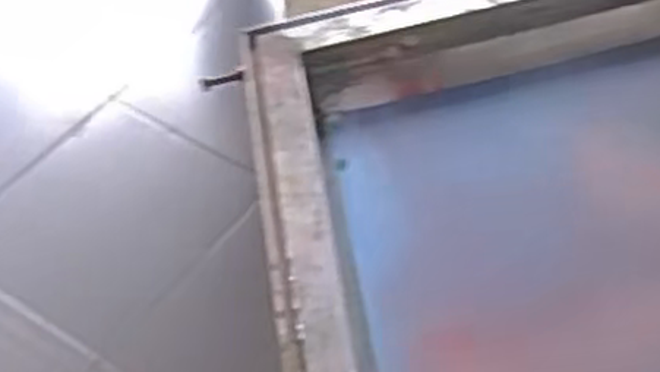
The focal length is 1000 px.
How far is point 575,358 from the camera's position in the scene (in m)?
0.519

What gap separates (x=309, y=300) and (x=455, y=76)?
0.208 meters

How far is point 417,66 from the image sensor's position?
66.6cm

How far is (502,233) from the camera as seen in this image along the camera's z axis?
0.575 metres

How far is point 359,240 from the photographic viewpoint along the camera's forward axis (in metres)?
0.603

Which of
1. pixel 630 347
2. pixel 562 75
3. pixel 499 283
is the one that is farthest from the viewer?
pixel 562 75

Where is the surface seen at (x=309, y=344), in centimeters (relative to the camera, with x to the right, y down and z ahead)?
(-0.9, 8.0, 52.6)

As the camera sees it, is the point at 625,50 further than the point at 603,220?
Yes

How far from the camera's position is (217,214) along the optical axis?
6.461ft

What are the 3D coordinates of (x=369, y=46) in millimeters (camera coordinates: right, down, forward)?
(25, -92, 661)

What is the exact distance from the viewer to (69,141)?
2.031 meters

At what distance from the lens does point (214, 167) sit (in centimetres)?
194.9

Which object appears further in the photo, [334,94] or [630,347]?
[334,94]

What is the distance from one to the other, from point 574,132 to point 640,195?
2.30 inches

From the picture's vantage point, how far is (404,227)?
0.597 metres

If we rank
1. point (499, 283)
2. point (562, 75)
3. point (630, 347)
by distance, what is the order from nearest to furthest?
point (630, 347)
point (499, 283)
point (562, 75)

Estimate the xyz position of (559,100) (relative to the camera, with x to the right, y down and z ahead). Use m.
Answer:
(0.141, -0.052, 0.605)

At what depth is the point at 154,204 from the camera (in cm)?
201.3

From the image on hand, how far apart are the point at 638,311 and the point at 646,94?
5.52 inches

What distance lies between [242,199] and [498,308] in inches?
55.75

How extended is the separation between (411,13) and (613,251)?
0.215 m

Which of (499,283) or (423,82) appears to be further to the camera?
(423,82)

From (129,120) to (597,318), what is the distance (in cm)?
159.0
